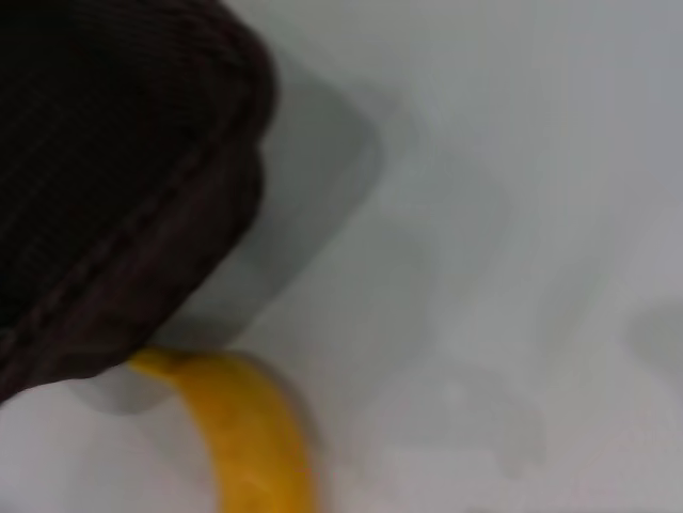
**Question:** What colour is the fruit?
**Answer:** Yellow

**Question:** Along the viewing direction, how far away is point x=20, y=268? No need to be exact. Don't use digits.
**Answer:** Thirty-three centimetres

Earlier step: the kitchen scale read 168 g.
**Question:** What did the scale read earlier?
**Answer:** 168 g

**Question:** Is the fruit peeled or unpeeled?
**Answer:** Unpeeled

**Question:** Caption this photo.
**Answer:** A banana lies on a pale surface beside a dark fabric item with a stitched edge.

